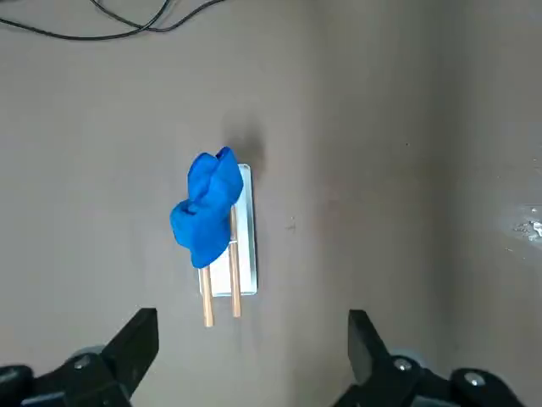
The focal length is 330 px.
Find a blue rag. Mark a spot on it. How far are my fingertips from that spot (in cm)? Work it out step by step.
Where the fingertips would meet: at (255, 314), depth ≈ 15.6 cm
Blue rag: at (200, 220), depth ≈ 43.1 cm
Ahead = object depth - fingertip depth = 43.1 - 15.6 = 27.5 cm
Right of the fingertips ≈ -8.6 cm
Down from the fingertips ≈ -3.5 cm
Distance = √(ahead² + right² + down²) = √(27.5² + (-8.6)² + (-3.5)²) = 29.0 cm
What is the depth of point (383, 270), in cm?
61.0
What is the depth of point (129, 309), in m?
0.623
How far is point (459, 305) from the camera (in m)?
0.614
